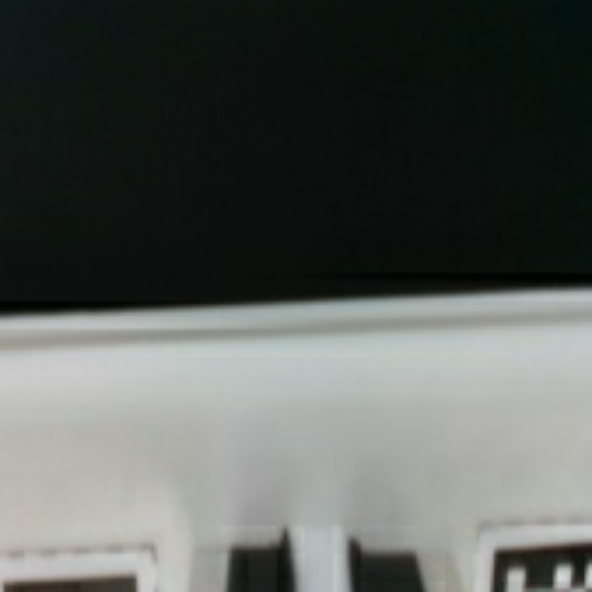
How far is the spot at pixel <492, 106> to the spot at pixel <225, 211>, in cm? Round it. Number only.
5
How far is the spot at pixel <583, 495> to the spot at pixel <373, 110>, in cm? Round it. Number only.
6
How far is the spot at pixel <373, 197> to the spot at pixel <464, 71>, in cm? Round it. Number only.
2
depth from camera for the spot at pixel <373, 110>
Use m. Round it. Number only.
0.10
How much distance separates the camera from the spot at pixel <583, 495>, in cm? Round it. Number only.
11
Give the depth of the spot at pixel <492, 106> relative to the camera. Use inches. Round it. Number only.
4
